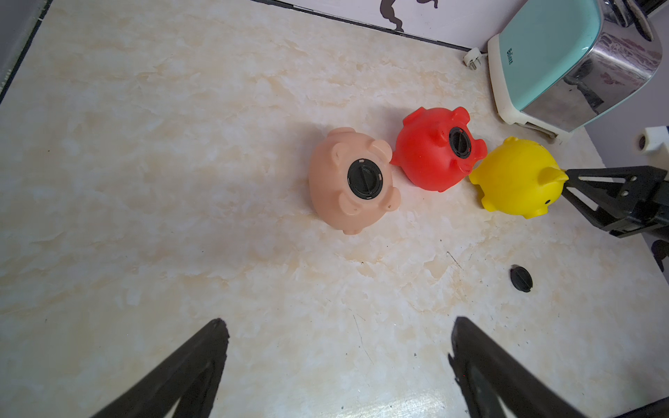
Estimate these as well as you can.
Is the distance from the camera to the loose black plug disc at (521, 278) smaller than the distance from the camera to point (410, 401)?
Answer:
No
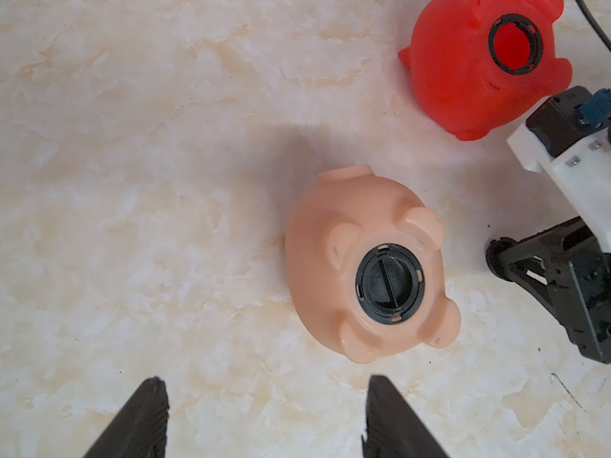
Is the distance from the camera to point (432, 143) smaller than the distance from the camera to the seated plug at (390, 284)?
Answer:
No
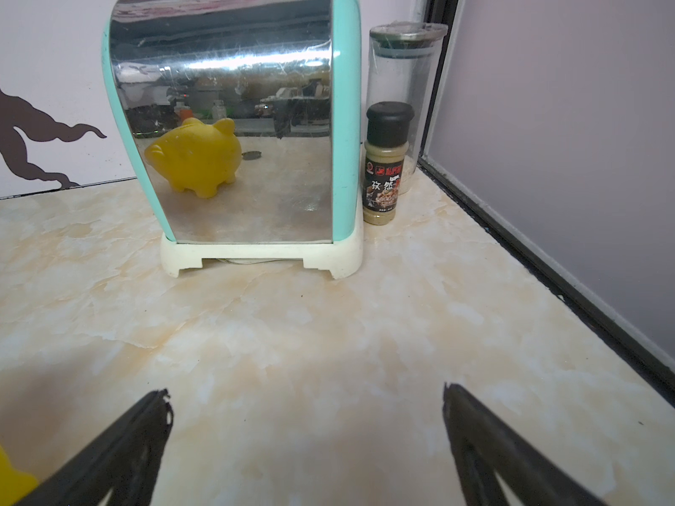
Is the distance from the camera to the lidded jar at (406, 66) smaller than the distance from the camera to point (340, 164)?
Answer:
No
